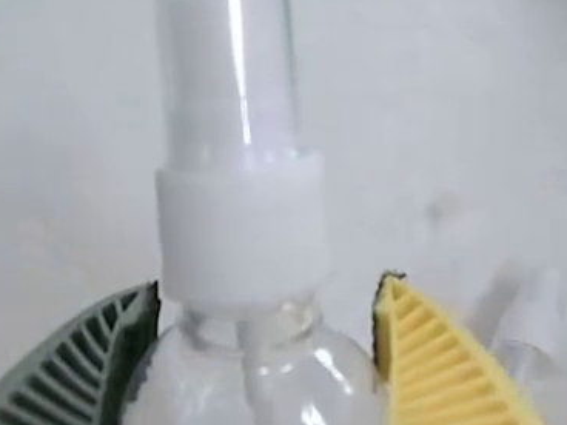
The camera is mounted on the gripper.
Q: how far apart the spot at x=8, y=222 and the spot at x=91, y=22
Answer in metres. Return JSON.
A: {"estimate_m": 0.142}
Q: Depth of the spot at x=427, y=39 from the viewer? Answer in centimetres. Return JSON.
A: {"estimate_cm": 37.9}
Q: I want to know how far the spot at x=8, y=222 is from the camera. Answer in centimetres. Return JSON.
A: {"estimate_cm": 31.5}
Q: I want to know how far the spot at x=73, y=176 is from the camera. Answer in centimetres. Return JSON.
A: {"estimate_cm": 33.0}
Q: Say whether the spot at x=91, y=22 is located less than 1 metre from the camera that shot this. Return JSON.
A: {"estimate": true}
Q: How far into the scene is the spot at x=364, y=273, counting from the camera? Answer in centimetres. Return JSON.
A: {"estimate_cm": 29.6}
